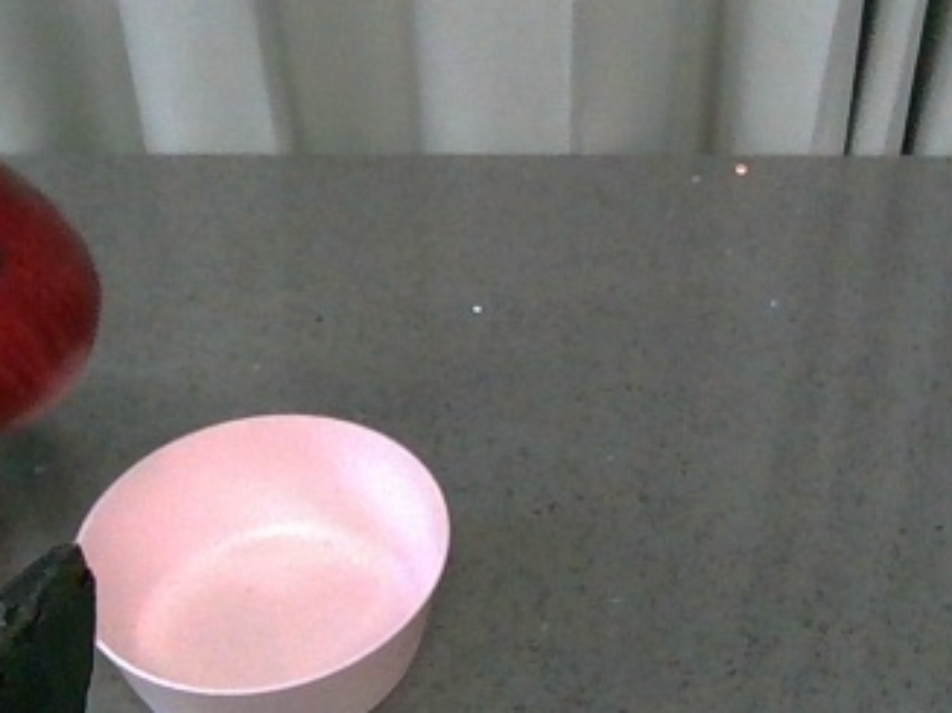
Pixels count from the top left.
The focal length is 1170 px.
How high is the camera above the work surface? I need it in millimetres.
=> 309
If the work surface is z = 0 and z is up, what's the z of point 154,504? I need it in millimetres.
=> 31
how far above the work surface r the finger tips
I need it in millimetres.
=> 236
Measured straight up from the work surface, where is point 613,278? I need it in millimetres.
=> 0
